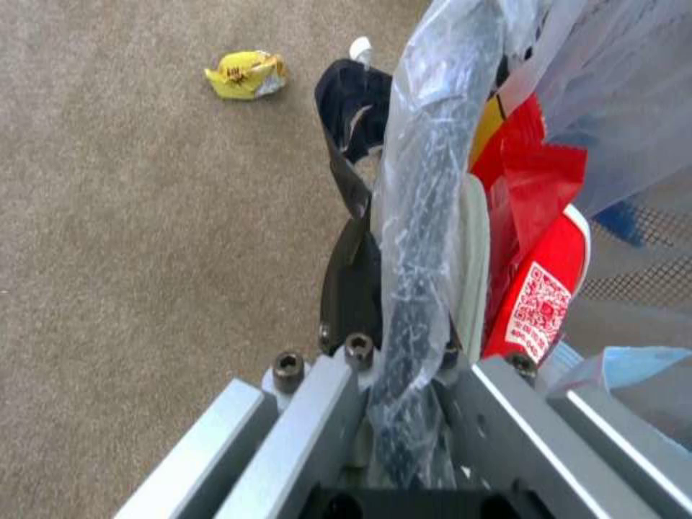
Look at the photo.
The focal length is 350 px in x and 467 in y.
The spot at pixel (x=335, y=395) — depth?
=> About 8.1 cm.
At what distance from the camera does the spot at pixel (x=613, y=448) appear?
=> About 7.0 cm.
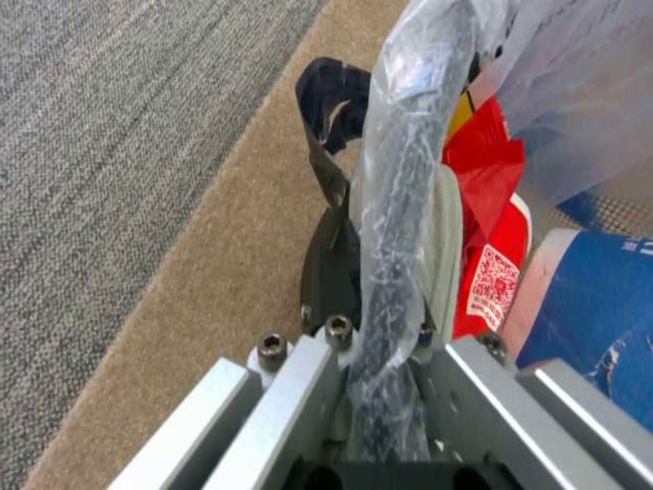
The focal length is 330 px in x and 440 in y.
The spot at pixel (x=147, y=249) — depth?
=> About 32.5 cm.
At what distance from the camera does the spot at pixel (x=246, y=243) appear?
=> About 34.7 cm.
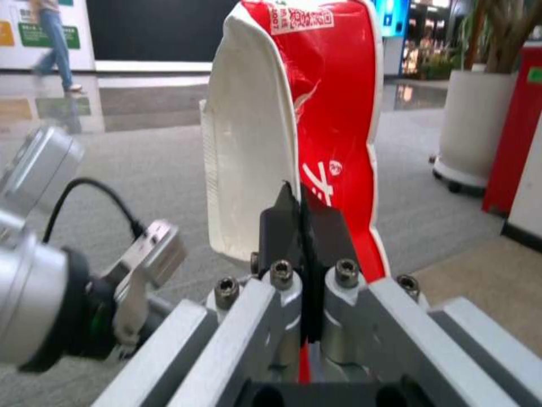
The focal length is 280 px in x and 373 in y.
The spot at pixel (x=199, y=196) — depth?
=> About 140.9 cm.
At what distance from the camera does the spot at pixel (x=149, y=177) appear?
=> About 157.9 cm.
